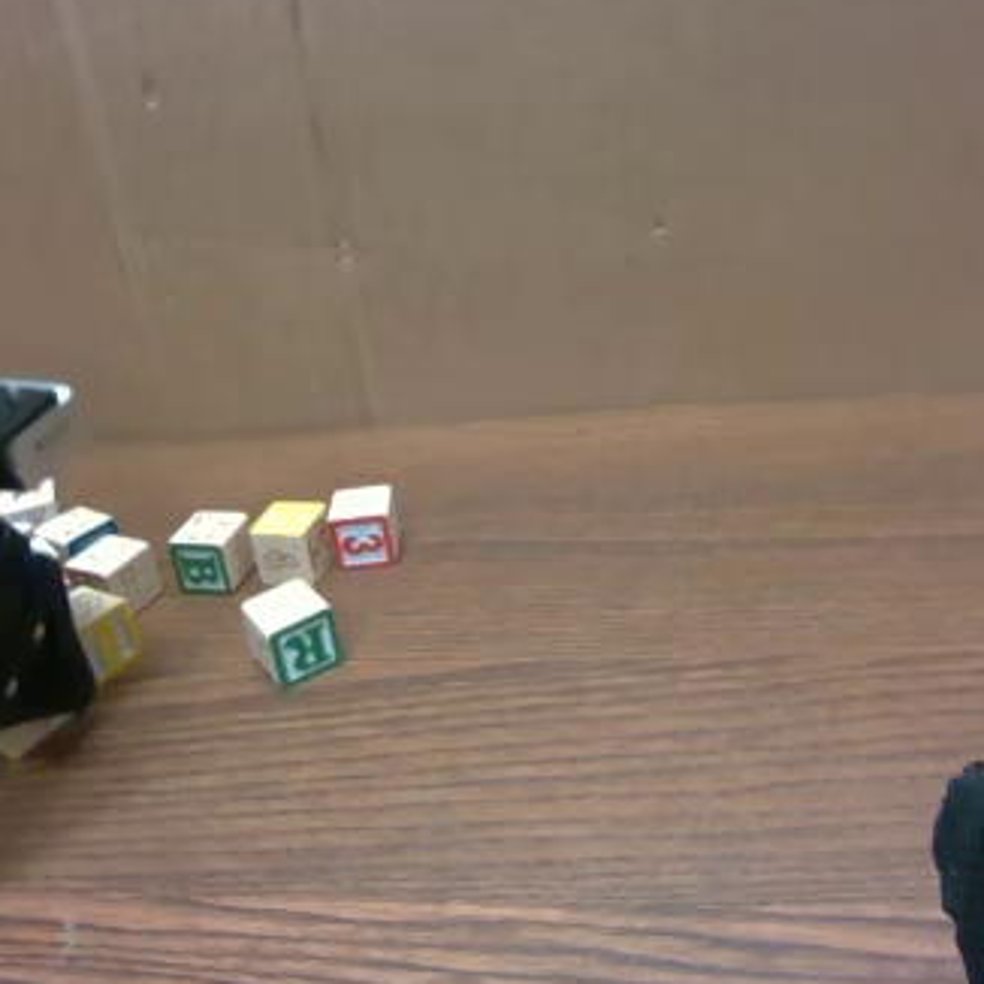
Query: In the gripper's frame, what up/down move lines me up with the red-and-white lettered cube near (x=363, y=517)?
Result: You'd move 15.9 centimeters down.
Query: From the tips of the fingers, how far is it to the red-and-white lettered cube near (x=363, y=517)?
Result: Around 39.0 centimeters, I'd say.
